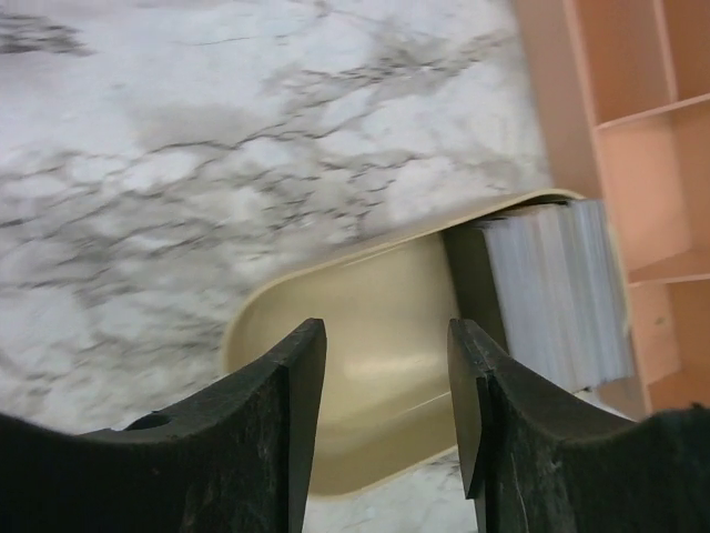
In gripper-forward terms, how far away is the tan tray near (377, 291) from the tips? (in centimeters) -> about 6.6 centimetres
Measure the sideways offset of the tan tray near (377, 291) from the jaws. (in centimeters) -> left 0.9 centimetres
